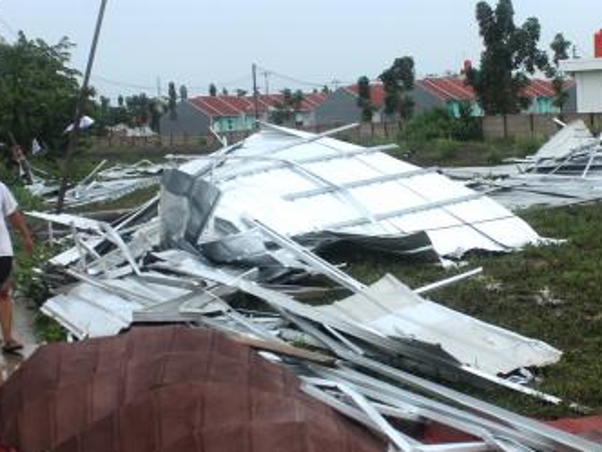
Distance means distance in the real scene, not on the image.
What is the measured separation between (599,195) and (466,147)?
15880 mm

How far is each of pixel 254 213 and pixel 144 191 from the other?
12.8 meters

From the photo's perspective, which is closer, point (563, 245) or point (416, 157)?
point (563, 245)

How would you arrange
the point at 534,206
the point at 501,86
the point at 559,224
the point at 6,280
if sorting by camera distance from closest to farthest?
the point at 6,280 → the point at 559,224 → the point at 534,206 → the point at 501,86

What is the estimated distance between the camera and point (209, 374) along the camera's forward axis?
16.2 ft

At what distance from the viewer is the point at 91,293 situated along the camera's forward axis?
374 inches

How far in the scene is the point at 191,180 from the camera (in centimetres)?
1093

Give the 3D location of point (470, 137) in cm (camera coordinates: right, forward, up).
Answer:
(628, 3826, 330)

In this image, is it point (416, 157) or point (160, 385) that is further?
point (416, 157)

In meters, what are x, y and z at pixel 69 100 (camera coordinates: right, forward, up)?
(-5.00, 23.18, 2.71)

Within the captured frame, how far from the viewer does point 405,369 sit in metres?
6.51

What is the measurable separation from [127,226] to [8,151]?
12362 mm

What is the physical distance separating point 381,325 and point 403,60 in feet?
150

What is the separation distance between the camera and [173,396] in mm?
4818

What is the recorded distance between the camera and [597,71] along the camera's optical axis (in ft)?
140

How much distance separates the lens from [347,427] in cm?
477

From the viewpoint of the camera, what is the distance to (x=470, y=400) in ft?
17.4

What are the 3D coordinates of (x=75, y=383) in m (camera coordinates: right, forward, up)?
(-1.12, 5.28, -0.79)

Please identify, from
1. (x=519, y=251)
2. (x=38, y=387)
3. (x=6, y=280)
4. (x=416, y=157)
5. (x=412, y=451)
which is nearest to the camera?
(x=412, y=451)

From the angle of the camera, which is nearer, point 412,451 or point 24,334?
point 412,451

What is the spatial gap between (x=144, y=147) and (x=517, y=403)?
46082 millimetres

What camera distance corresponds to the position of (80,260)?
35.9ft

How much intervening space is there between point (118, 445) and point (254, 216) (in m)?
6.76
